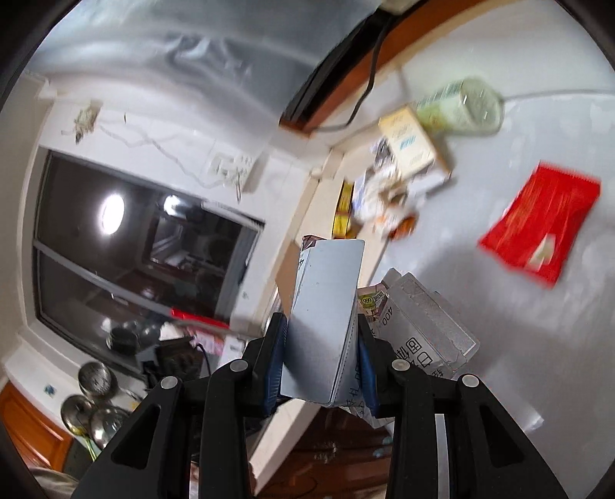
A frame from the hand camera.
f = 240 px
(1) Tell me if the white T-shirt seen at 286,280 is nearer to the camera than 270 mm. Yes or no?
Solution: Not in the image.
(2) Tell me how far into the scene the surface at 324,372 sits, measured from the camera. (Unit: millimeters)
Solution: ~92 mm.
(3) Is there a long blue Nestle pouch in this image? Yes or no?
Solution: No.
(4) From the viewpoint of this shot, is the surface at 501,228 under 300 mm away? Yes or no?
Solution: Yes.
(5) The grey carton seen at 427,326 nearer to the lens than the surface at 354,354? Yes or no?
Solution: No.
